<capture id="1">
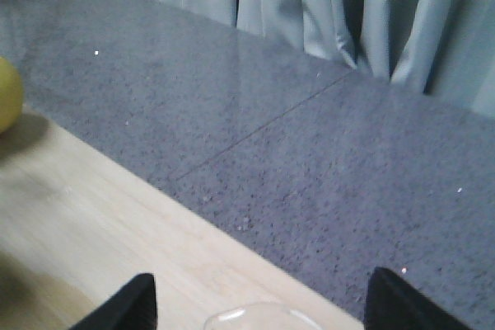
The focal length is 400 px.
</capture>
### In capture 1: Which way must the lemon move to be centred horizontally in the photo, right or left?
right

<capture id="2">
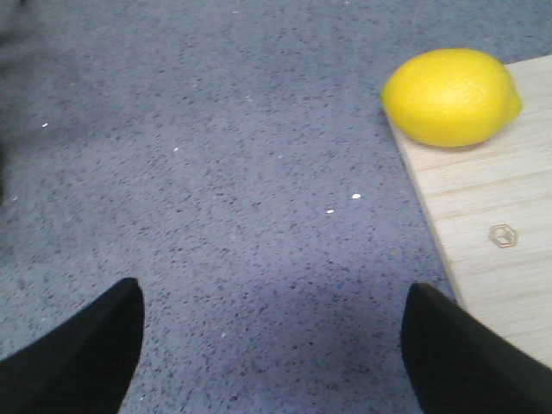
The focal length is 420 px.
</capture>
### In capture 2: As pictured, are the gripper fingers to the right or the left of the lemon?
left

